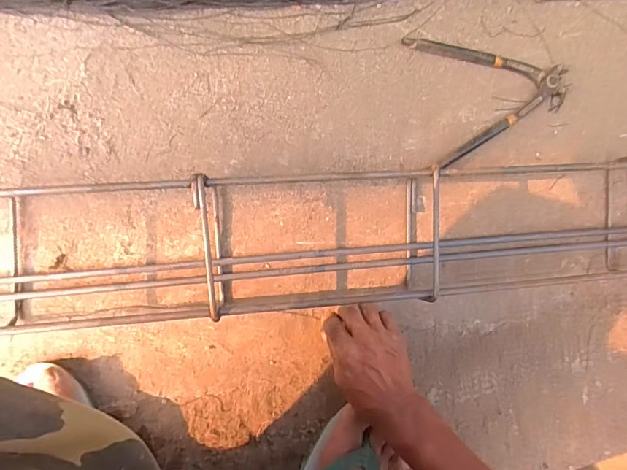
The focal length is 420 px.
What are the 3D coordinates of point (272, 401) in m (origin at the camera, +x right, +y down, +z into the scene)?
(-0.046, 0.193, 0.493)

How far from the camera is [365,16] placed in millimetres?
518

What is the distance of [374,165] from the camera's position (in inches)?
20.26

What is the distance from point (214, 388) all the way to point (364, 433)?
177 millimetres

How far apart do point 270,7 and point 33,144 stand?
1.026ft

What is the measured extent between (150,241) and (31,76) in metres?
0.226

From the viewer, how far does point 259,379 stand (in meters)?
0.496

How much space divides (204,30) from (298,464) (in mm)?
512

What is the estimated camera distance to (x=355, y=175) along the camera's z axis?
1.454 feet

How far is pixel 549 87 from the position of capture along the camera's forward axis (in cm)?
51.9

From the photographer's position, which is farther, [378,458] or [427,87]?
[427,87]

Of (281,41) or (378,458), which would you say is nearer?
(378,458)

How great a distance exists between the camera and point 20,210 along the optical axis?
0.481 metres

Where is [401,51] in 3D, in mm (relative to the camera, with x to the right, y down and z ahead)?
(108, -225, 516)

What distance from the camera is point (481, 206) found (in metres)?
0.527

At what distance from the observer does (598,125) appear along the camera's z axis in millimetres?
547

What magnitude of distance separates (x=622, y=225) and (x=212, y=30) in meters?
0.578

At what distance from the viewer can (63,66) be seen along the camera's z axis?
1.621 feet

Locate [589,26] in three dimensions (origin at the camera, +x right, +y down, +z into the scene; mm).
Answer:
(363, -274, 539)

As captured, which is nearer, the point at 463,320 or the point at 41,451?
the point at 41,451

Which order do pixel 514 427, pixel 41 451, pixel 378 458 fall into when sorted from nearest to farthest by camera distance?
pixel 41 451
pixel 378 458
pixel 514 427

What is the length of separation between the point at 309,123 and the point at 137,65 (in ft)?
0.677

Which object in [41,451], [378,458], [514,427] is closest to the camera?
[41,451]
